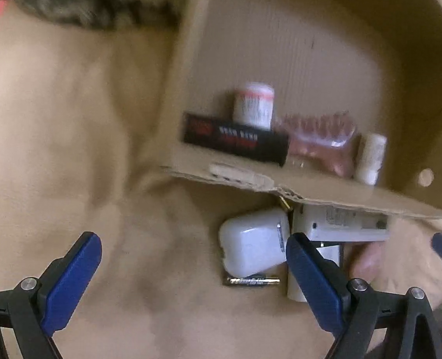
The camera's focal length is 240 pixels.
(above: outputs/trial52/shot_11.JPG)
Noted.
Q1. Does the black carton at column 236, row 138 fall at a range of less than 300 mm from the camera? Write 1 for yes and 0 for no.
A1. 1

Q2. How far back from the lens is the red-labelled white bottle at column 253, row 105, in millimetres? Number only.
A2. 146

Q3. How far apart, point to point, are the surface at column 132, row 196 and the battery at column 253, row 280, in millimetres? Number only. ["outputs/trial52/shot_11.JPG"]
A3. 102

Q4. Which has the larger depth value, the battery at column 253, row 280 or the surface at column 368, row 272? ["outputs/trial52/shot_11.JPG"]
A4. surface at column 368, row 272

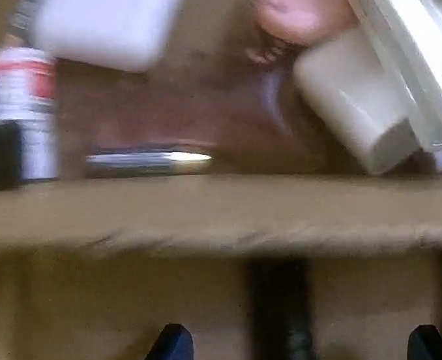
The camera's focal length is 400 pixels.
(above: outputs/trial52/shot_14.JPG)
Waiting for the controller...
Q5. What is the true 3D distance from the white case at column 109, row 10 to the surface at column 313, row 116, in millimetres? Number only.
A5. 79

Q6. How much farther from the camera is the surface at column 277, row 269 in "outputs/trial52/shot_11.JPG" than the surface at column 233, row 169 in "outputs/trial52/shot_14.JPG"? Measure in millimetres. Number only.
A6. 38

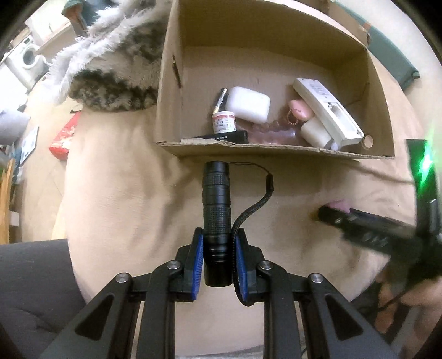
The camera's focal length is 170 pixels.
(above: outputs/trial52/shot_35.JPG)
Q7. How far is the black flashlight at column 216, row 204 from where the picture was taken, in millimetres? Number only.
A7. 111

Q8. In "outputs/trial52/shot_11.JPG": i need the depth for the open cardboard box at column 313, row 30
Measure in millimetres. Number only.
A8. 169

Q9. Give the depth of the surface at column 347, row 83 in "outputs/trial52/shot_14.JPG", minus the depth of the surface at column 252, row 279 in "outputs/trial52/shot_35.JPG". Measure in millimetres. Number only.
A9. 38

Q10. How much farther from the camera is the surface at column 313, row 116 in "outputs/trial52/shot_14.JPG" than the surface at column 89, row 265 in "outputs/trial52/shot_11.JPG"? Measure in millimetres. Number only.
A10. 43

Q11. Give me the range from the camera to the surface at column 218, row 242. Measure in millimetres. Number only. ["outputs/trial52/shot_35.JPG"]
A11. 104

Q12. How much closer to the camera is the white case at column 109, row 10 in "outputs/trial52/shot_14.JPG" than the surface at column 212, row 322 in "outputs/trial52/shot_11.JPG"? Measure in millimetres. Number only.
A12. 25

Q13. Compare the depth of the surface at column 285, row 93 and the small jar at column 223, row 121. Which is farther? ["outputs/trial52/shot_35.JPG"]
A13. surface at column 285, row 93

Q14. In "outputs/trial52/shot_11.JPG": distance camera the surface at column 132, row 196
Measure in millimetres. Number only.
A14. 140

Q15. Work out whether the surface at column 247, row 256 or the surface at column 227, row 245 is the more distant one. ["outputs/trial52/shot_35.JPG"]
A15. surface at column 227, row 245

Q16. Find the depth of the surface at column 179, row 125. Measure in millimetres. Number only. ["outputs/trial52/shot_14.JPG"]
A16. 136

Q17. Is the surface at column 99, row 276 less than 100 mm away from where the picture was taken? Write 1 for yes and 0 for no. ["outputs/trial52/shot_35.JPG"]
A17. 0

